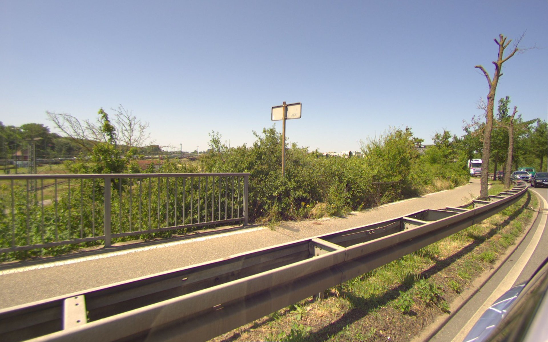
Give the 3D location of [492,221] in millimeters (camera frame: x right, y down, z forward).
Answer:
(5302, 1221, 6751)

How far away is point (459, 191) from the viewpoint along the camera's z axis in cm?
1639

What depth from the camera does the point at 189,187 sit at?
5.51 meters

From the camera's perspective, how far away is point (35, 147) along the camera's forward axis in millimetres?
31026

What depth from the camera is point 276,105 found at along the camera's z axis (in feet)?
22.6

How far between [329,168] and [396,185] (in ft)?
15.3

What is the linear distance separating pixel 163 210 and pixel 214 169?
143 centimetres

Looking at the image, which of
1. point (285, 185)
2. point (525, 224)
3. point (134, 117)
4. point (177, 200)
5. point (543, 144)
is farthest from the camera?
point (543, 144)

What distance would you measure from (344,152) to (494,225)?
428 centimetres

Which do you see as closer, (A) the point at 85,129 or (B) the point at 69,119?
(A) the point at 85,129

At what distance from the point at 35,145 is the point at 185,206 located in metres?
35.4

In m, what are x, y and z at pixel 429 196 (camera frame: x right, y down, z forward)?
(7.13, 1.22, 12.66)

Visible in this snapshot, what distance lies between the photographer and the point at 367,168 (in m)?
9.07

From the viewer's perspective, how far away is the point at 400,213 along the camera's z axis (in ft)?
25.8

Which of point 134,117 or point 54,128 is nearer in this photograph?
point 54,128

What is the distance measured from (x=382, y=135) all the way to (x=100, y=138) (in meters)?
10.6

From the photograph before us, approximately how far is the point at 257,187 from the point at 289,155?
7.24ft

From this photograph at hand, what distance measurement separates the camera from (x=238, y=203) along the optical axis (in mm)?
5372

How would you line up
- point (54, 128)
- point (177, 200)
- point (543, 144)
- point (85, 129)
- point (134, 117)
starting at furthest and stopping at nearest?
point (543, 144) > point (134, 117) > point (85, 129) > point (54, 128) > point (177, 200)

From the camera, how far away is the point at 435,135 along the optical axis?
1584 inches

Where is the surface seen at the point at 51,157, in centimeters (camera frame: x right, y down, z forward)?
(-674, -29, 873)

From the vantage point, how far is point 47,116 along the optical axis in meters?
8.01

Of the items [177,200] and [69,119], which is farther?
[69,119]
